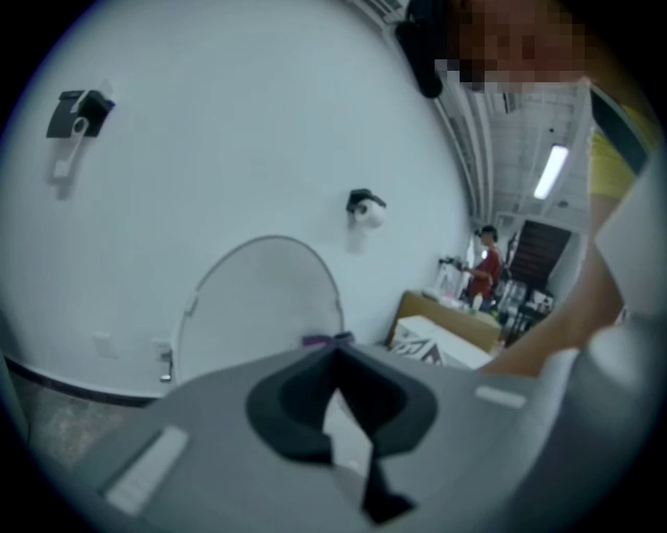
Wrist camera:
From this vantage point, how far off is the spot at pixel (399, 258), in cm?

109.8 cm

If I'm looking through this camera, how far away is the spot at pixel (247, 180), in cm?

40.8 cm

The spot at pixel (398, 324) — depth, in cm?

90.6 cm

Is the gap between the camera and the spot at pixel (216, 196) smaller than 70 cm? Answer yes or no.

yes

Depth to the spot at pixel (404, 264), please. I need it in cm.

118.1 cm

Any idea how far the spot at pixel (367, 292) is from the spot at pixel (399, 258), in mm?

380 mm

